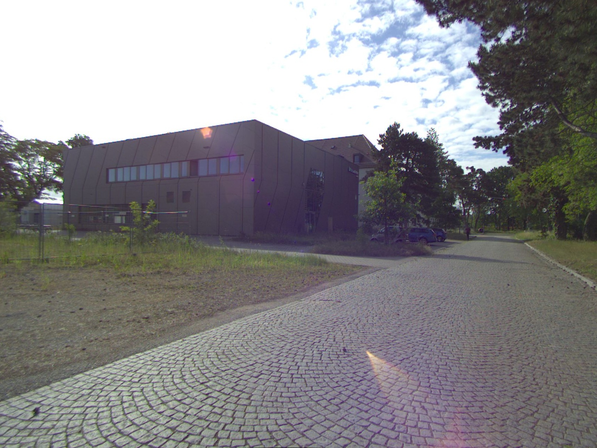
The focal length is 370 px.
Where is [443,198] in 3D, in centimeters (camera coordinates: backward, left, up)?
(-5048, -1962, 334)

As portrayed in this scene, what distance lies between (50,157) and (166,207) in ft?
192

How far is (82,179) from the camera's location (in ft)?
144

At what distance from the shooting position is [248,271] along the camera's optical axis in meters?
11.0

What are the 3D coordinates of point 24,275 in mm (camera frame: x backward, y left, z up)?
(-8473, 6498, -1173)

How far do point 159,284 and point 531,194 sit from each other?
1302 inches

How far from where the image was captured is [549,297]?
8.03 meters

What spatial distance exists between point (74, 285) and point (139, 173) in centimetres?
3535

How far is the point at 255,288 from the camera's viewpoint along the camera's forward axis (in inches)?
328

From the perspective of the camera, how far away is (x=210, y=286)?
8392 mm

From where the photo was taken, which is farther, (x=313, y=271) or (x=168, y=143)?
(x=168, y=143)

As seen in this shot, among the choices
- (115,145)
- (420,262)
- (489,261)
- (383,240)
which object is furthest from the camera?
(115,145)

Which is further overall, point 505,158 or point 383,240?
point 505,158

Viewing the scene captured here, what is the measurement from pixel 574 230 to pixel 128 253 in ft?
146

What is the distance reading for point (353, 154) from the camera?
232ft

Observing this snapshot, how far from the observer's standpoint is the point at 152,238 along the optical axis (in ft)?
56.9

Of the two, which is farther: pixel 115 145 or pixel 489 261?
pixel 115 145

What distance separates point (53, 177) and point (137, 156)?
50848mm

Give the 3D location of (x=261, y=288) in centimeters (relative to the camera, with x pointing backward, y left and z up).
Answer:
(-842, 85, -143)

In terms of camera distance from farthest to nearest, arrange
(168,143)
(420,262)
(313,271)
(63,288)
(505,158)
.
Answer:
(168,143), (505,158), (420,262), (313,271), (63,288)

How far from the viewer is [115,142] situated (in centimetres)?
4138

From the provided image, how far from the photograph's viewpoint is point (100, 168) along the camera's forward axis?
4246 centimetres

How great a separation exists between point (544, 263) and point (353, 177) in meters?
39.8
